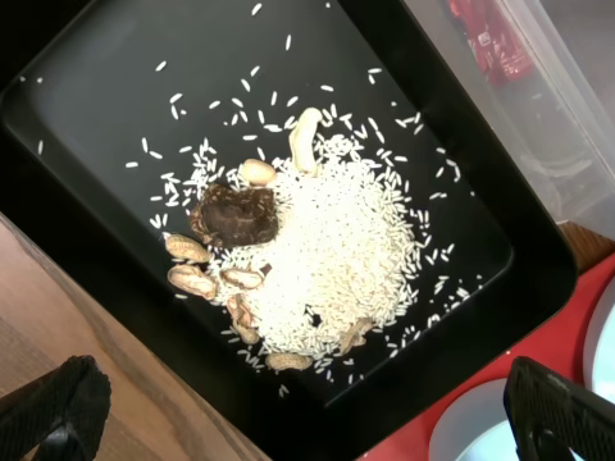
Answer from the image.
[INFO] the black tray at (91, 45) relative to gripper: 103 mm to the left / 65 mm up / 146 mm forward
